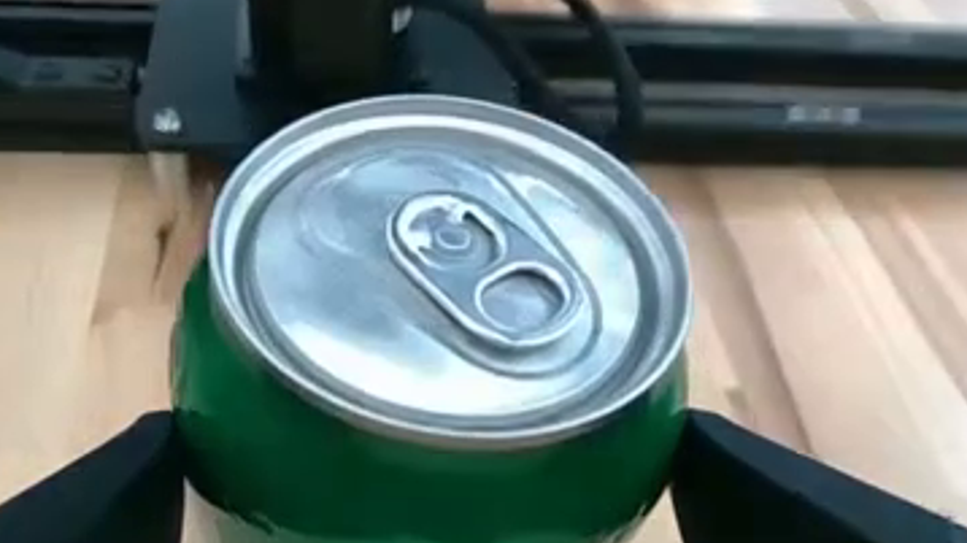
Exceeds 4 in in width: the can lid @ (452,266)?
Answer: no
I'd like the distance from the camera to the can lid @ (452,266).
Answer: about 9.8 cm
